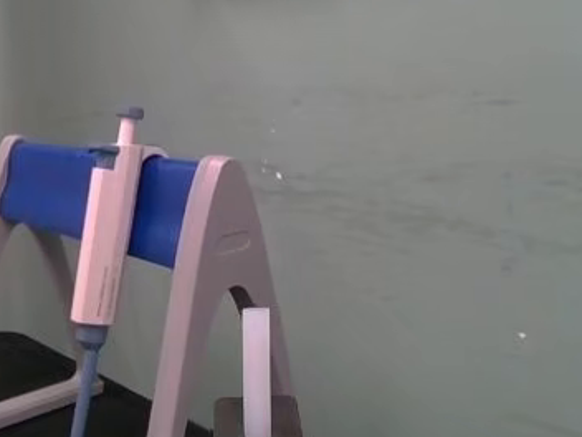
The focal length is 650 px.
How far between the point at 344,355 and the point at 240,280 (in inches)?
17.90

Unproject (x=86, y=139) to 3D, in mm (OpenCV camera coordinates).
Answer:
(-363, -140, 1123)

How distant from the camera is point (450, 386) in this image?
747 millimetres

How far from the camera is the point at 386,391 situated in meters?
0.802

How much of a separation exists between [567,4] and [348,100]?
0.817ft

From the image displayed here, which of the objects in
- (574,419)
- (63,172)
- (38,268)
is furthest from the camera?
(38,268)

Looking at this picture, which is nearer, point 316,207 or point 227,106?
point 316,207

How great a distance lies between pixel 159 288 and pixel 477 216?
21.52 inches

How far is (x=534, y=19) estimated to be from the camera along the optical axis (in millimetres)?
618

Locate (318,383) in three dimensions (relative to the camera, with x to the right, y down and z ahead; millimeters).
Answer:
(33, 214, 871)

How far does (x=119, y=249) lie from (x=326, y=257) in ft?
1.428

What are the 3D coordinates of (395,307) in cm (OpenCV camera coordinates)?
(11.8, 10.0, 77.1)

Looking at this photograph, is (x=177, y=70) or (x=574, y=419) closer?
(x=574, y=419)

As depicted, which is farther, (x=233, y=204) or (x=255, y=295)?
(x=255, y=295)

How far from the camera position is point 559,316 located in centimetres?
65.7

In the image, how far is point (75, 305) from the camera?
415mm

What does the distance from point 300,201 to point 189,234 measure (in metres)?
0.456

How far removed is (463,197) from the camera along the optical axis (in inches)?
27.37

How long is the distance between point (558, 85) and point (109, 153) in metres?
0.422

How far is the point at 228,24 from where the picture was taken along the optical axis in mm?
858

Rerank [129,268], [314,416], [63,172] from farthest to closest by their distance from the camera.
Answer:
[129,268] → [314,416] → [63,172]

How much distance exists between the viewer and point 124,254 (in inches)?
16.71

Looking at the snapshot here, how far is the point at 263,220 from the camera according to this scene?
0.880 metres
